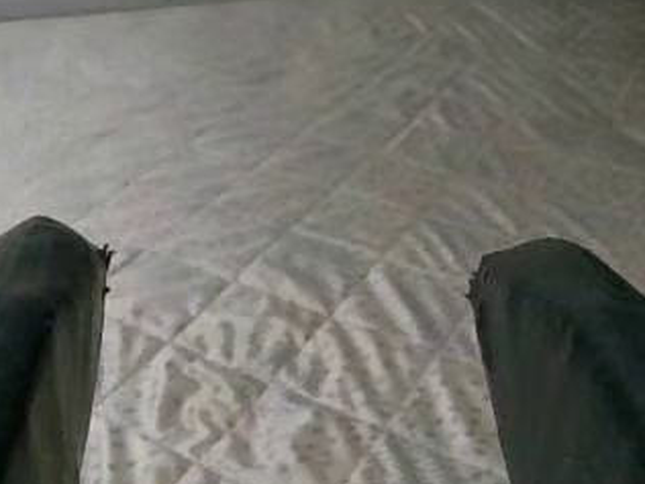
Question: Who's farther from the camera here, the spot at [609, 43] or the spot at [311, 231]?
Answer: spot at [609, 43]

Question: Say the depth of the spot at [527, 182]. (in cm)
Answer: 91.6

Question: What's the range from the camera to the spot at [133, 360]? (in cm)
Answer: 66.3

Question: What's the distance from my viewpoint to the spot at [503, 317]? (in cm)
Answer: 10.2

Question: Camera distance of the spot at [82, 403]? (in cm)
Answer: 9.0

Question: What's the depth of the spot at [499, 325] in this frame? (in cm)
Answer: 10.4

